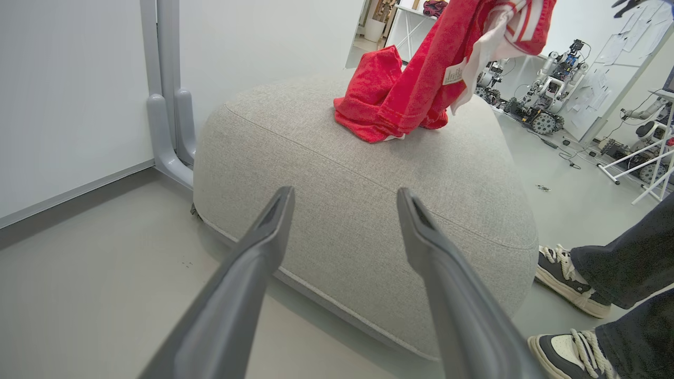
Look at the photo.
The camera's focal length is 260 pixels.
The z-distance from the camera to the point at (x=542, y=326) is 62.8 cm.
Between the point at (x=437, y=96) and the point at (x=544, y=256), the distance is 72.4 cm.
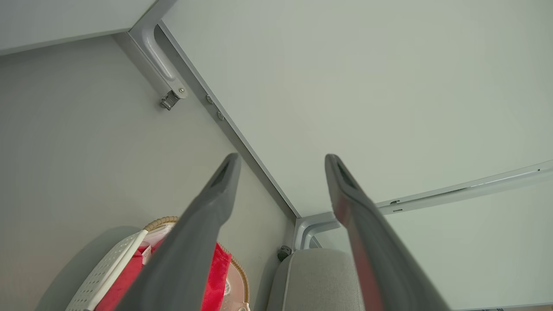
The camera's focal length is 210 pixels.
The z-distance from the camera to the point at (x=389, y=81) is 57.8 cm.
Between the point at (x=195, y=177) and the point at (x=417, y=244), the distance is 98.5 cm.
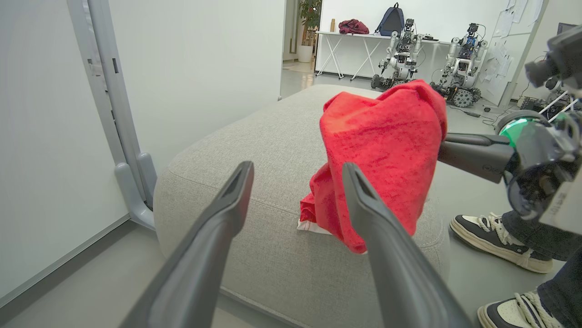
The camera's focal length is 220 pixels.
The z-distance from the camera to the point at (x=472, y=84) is 259.4 cm.
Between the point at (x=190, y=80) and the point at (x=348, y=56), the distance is 350.7 cm.
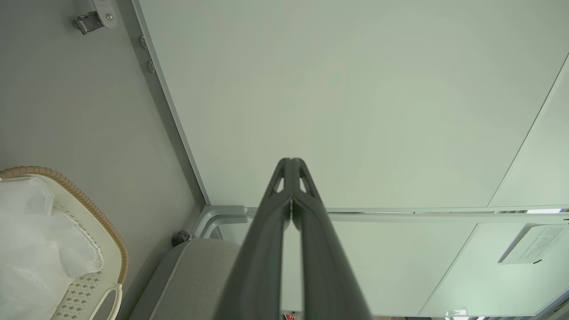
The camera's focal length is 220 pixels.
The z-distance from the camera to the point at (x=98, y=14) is 44.4 cm.
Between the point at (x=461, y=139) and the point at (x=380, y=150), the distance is 23.9 cm.
